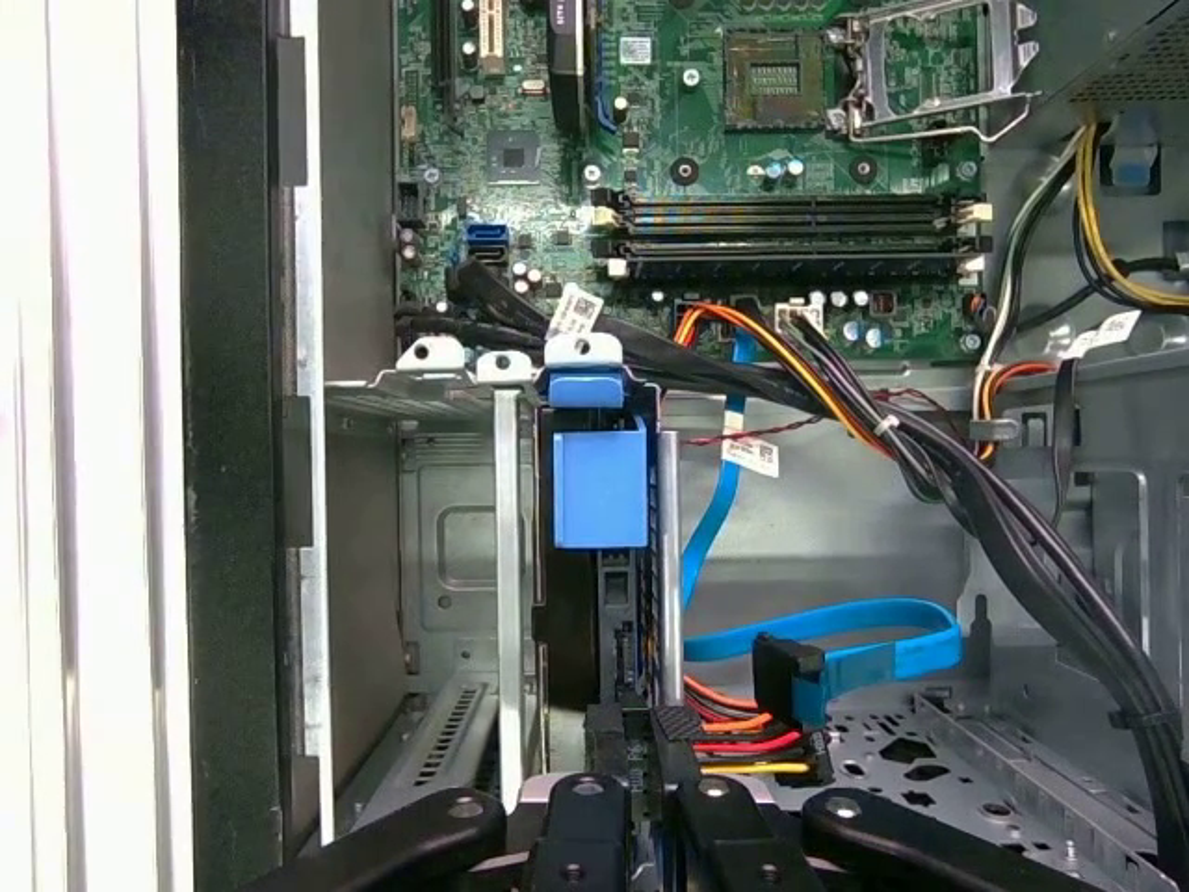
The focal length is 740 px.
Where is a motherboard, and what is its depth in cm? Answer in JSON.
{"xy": [645, 153], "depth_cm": 30.8}
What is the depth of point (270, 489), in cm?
15.0
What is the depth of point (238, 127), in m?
0.149
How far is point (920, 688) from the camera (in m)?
0.324
